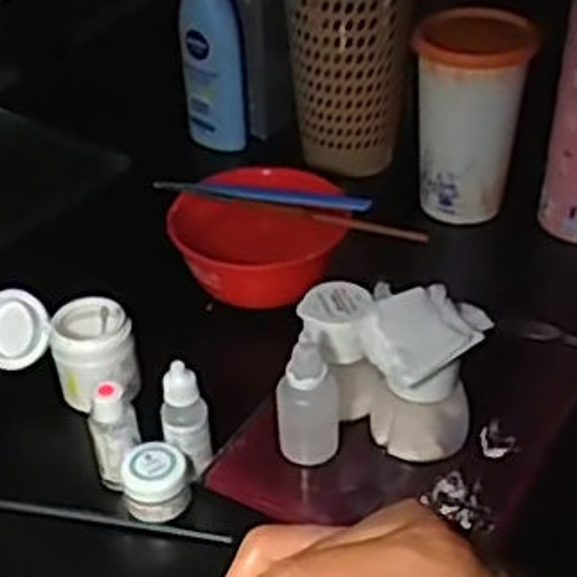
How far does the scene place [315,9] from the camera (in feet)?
2.219

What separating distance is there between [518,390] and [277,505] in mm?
153

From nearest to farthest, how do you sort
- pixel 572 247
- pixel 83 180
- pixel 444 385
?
pixel 444 385 → pixel 572 247 → pixel 83 180

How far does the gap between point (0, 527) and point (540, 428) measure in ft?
0.942

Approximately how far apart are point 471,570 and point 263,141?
556mm

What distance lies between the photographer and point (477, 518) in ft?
1.585

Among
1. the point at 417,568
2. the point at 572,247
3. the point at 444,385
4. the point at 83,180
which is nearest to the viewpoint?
the point at 417,568

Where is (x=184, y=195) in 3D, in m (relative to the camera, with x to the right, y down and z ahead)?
(-0.063, -0.056, 0.635)

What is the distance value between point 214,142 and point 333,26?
0.512 feet

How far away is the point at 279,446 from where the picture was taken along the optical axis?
0.526 m

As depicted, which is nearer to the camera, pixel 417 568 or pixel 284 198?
pixel 417 568

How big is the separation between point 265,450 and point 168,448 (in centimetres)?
5.1

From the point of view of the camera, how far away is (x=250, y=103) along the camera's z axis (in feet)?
2.606

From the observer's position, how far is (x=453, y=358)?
18.87 inches

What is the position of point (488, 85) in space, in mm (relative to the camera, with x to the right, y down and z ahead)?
(121, -122, 634)

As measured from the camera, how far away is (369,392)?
0.528 m

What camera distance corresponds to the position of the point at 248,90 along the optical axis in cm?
78.9

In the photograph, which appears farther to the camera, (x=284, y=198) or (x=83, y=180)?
(x=83, y=180)

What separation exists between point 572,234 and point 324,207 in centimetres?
17.0

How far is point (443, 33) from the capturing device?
2.184 ft

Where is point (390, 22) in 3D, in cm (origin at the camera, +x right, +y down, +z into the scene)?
(6.6, -17.1, 68.2)

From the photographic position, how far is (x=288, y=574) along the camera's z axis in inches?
11.30

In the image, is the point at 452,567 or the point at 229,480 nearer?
the point at 452,567
